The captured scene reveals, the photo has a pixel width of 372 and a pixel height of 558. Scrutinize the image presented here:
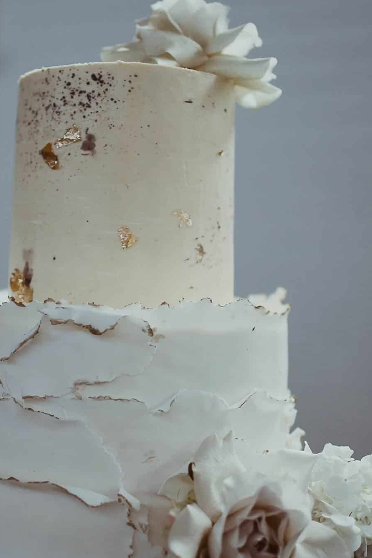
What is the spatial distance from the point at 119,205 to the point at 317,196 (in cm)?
82

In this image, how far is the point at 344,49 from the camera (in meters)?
1.57

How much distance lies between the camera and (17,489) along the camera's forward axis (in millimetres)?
793

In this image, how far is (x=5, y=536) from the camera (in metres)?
0.80

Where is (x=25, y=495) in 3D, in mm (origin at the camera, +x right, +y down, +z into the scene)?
(-142, 193, 791)

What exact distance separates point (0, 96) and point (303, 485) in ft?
4.68

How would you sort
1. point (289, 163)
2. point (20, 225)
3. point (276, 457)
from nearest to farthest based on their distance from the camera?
1. point (276, 457)
2. point (20, 225)
3. point (289, 163)

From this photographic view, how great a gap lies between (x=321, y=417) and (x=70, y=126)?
91cm

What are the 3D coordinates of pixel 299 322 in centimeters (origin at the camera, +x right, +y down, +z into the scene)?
(20, 8, 160)

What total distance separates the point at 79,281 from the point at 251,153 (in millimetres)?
867

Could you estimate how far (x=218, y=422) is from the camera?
0.79 meters

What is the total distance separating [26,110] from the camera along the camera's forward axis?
2.86 feet

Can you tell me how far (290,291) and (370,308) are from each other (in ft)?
0.47

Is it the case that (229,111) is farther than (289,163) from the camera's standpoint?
No

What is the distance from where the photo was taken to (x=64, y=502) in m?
0.78

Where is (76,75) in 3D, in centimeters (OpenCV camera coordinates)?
(-10, -19, 84)

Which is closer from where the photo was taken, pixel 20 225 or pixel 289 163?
pixel 20 225

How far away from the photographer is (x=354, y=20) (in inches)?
61.7

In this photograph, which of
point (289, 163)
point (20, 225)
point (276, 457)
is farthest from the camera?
point (289, 163)

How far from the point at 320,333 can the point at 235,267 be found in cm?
20

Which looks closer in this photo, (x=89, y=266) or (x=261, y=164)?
(x=89, y=266)

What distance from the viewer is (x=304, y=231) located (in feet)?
5.28

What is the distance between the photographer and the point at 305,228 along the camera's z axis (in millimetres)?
1608
